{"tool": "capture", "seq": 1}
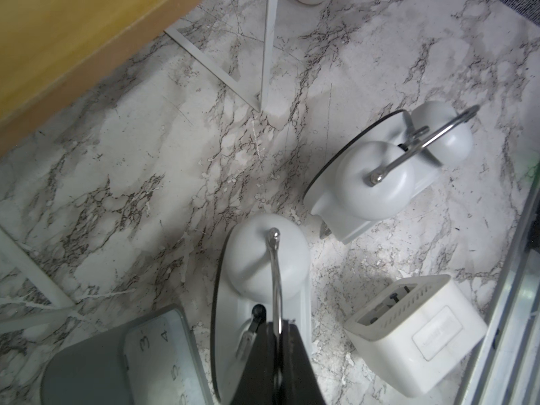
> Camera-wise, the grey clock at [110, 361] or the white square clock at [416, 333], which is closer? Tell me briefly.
Looks like the grey clock.
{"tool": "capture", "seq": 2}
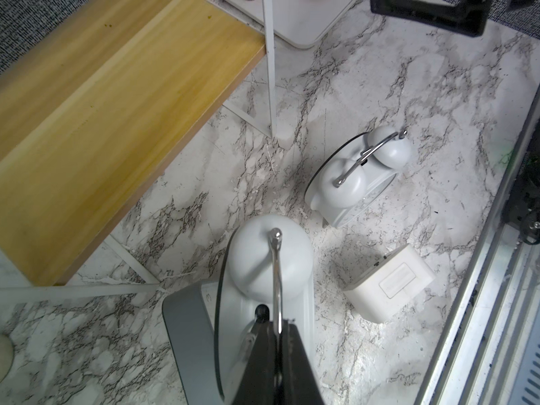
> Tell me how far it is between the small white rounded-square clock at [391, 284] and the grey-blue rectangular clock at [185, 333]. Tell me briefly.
Best guess: 211 millimeters.
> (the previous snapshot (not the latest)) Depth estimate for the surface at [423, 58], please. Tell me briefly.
I'd say 330 millimeters.
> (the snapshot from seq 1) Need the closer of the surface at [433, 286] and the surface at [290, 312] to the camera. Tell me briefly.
The surface at [290, 312] is closer.
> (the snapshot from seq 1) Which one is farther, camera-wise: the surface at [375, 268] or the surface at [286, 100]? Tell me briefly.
I'd go with the surface at [286, 100].
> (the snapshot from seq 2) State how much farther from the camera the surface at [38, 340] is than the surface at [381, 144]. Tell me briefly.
Estimated 108 millimeters.
